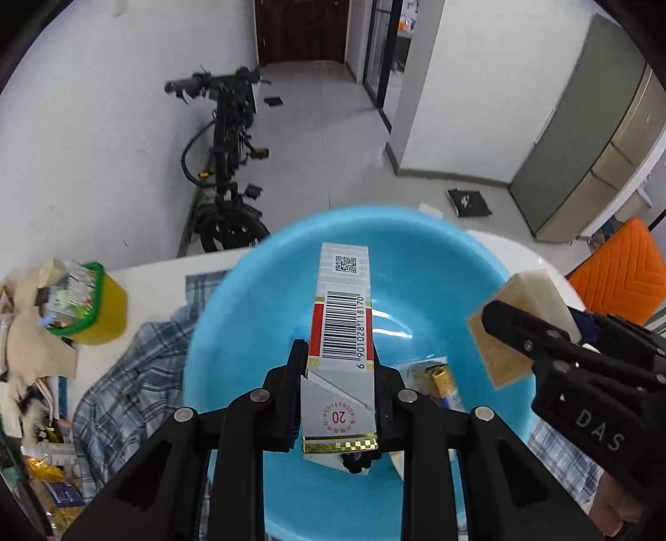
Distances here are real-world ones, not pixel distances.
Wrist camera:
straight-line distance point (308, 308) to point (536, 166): 75 inches
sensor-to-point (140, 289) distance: 13 inches
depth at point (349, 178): 58 inches
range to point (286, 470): 8 inches
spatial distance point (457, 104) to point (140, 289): 61 inches
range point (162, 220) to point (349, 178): 42 inches
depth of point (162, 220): 37 inches
